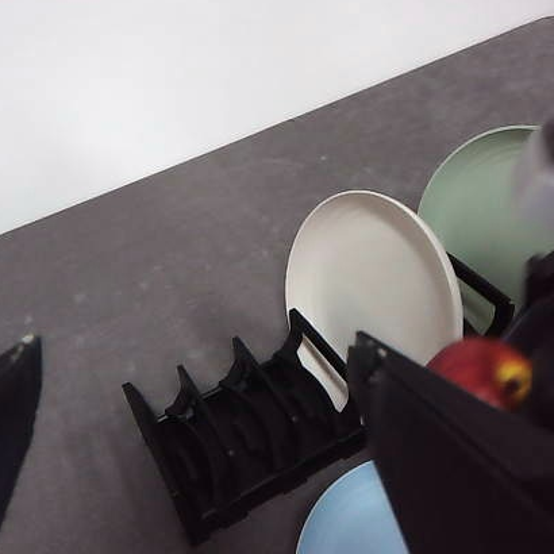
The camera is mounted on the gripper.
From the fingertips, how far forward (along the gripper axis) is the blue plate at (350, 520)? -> 25.3 cm
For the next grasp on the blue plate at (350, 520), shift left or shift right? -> right
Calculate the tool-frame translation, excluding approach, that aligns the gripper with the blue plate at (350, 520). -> 11.9 cm to the right, 30.6 cm down
